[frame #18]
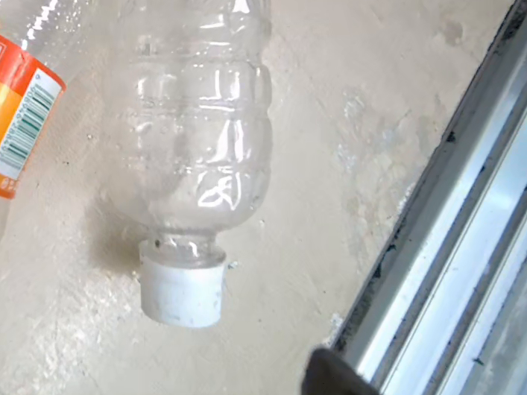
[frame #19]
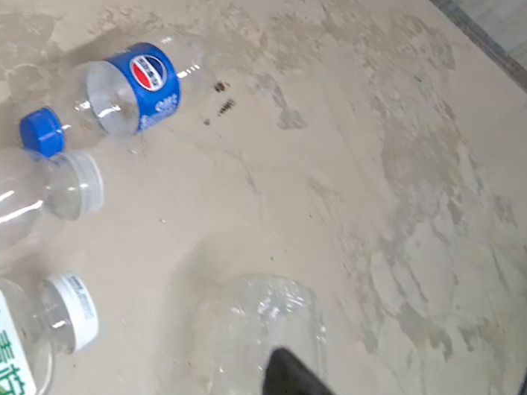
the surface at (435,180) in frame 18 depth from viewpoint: 32 cm
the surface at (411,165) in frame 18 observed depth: 30 cm
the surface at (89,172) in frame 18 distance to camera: 21 cm
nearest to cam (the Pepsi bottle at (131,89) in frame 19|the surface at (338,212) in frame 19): The Pepsi bottle at (131,89) in frame 19
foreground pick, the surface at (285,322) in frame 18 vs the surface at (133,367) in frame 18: The surface at (133,367) in frame 18
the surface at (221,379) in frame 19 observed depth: 36 cm
